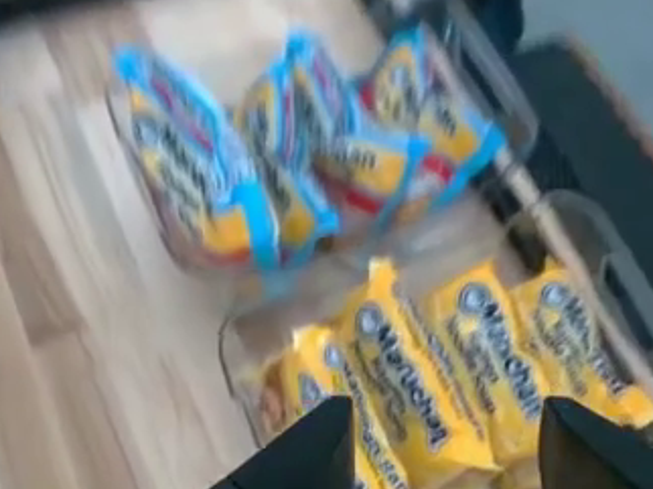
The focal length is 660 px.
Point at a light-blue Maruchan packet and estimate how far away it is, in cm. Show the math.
Location: (187, 149)
Edges: (142, 48), (240, 265)
Size in the image = sqrt((240 - 142)^2 + (265 - 48)^2) = 238 px
Actual size: about 14.9 cm
Distance = focal length * actual size / size in the image = 660 * 14.9 / 238 = 41.3 cm
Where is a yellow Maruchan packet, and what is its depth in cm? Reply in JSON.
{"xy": [589, 374], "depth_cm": 42.3}
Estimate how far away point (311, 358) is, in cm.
35.3
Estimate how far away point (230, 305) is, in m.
0.49
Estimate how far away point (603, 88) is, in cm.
159.7
